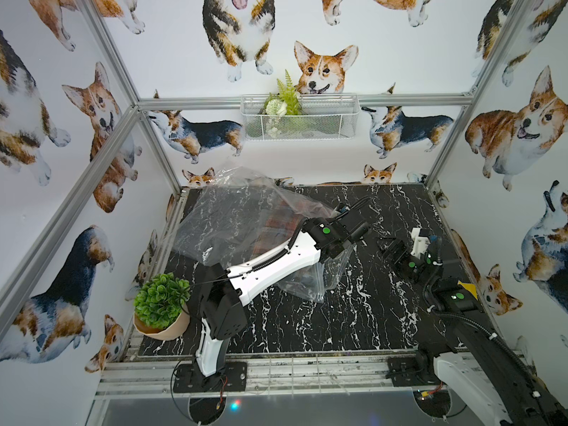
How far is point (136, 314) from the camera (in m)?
0.752
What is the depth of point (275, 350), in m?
0.800
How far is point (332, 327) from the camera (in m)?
0.842
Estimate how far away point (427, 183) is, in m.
1.264
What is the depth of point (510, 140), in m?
0.830
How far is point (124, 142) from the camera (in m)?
0.836
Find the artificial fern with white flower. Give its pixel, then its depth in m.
(280, 110), 0.828 m
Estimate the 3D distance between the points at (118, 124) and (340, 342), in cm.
97.6
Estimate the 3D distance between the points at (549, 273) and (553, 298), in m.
0.064
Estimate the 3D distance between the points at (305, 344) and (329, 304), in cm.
14.8
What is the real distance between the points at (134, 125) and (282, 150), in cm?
54.4
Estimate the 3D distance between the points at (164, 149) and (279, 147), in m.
0.479
